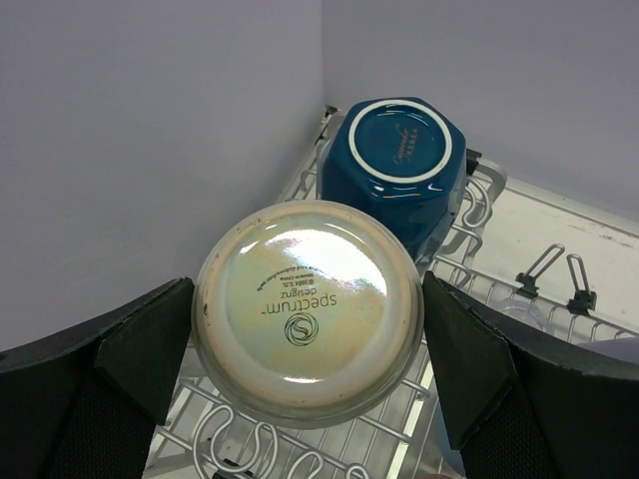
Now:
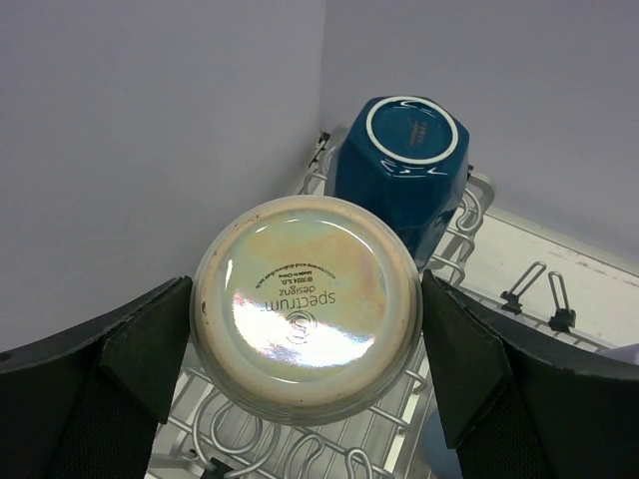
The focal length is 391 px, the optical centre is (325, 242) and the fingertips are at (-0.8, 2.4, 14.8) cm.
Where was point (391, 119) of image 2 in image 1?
[377, 129]
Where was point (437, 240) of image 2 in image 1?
[441, 240]
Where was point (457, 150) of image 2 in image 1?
[452, 161]
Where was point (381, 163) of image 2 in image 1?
[367, 184]
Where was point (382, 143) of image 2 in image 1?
[367, 160]
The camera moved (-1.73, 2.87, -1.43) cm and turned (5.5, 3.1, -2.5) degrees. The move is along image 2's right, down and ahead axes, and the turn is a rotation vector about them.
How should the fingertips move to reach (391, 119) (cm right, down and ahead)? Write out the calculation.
Same point in image 1: (377, 129)
Lens distortion: small
Corrected for the turn = (377, 129) rotated by (-5.5, -3.1, 2.5) degrees = (359, 171)
Parallax in y = 171 - 119 = 52 px
Pixels from centre = 171 - 242 = -71 px
Depth = (focal length * move down - pixels from centre * move ahead) / parallax = (391 * 2.87 - (-71) * (-1.43)) / 52 = (1122.17 - 101.53) / 52 = 1020.64 / 52 = 19.6 cm
Right of the camera = (x - centre x) * depth / focal length = (391 - 325) * 19.6 / 391 = 3.3 cm
Down from the camera = (y - centre y) * depth / focal length = (119 - 242) * 19.6 / 391 = -6.2 cm
From the fingertips = (right, down, depth) - fingertips = (3.3, -6.2, 19.6) - (-0.8, 2.4, 14.8) = (4.1, -8.6, 4.8) cm
Would closing now pinch that exact spot? no
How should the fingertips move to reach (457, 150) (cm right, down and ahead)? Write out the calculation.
Same point in image 1: (452, 161)
Lens distortion: small
Corrected for the turn = (452, 161) rotated by (-5.5, -3.1, 2.5) degrees = (430, 205)
Parallax in y = 205 - 150 = 55 px
Pixels from centre = 205 - 242 = -37 px
Depth = (focal length * move down - pixels from centre * move ahead) / parallax = (391 * 2.87 - (-37) * (-1.43)) / 55 = (1122.17 - 52.91) / 55 = 1069.26 / 55 = 19.4 cm
Right of the camera = (x - centre x) * depth / focal length = (457 - 325) * 19.4 / 391 = 6.5 cm
Down from the camera = (y - centre y) * depth / focal length = (150 - 242) * 19.4 / 391 = -4.6 cm
From the fingertips = (right, down, depth) - fingertips = (6.5, -4.6, 19.4) - (-0.8, 2.4, 14.8) = (7.3, -7.0, 4.6) cm
Would closing now pinch that exact spot? no
